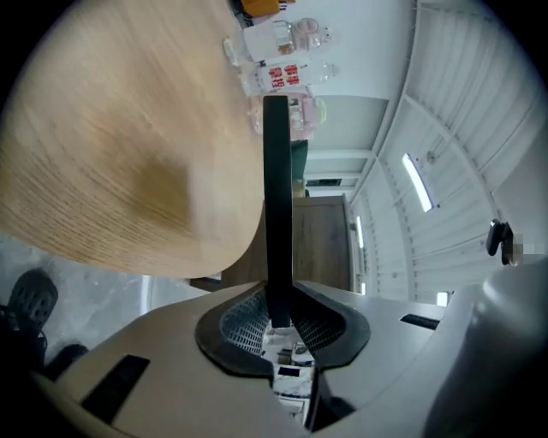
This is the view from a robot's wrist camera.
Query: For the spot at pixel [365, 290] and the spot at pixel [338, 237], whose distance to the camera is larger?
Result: The spot at pixel [365, 290]
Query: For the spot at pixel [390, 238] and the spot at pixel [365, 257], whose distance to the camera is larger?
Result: The spot at pixel [365, 257]
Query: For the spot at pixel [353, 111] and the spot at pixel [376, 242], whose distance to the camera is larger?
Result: The spot at pixel [376, 242]
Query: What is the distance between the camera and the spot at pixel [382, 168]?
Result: Around 2.87 m
